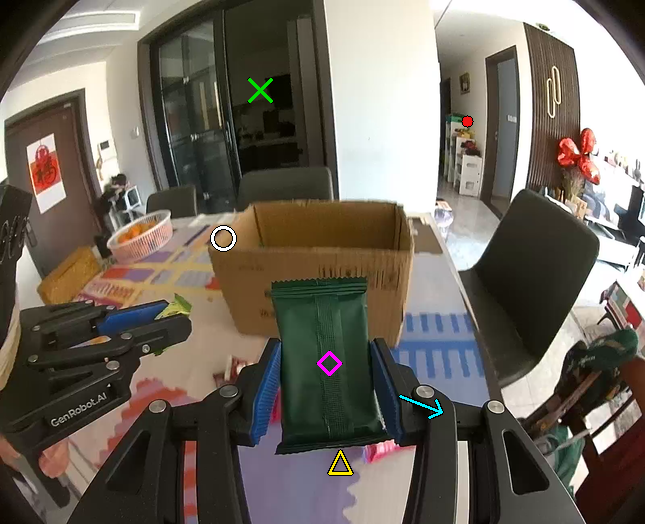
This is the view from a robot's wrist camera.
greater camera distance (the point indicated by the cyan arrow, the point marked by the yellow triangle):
The point marked by the yellow triangle.
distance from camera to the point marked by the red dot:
288.8cm.
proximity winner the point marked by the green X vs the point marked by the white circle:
The point marked by the white circle.
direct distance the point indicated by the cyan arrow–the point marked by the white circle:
30.6cm.
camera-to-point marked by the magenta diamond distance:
11.0cm.
